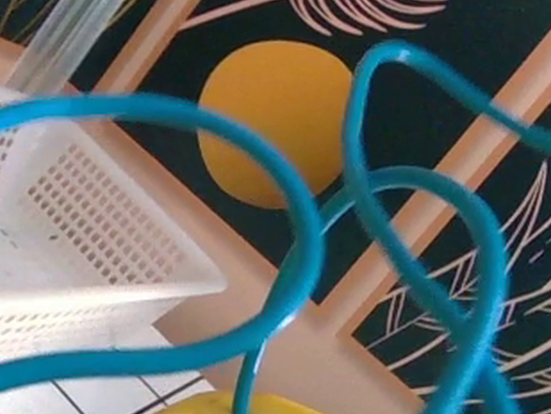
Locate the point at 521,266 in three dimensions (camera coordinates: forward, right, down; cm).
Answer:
(66.9, 22.4, 5.4)

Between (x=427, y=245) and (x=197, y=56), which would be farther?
(x=197, y=56)

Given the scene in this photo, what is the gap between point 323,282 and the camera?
71.7cm

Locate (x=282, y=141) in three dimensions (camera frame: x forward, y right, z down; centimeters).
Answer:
(73.2, 0.6, -6.8)

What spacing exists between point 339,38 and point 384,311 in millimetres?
276

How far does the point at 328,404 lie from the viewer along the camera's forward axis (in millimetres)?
708

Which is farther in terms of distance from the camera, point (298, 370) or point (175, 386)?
point (298, 370)

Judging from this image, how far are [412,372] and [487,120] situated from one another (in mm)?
249

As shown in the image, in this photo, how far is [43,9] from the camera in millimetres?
750

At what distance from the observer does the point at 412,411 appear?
689 millimetres

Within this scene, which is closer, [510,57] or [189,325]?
[510,57]

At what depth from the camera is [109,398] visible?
52.9cm

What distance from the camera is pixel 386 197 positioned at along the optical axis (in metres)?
0.702

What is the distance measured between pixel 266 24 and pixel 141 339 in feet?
1.139

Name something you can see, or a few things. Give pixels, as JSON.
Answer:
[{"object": "blue cable", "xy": [61, 109]}]

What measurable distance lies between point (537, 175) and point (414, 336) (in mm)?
188

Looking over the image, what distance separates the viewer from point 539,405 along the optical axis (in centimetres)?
66.2

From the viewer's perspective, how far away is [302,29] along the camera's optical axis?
729mm
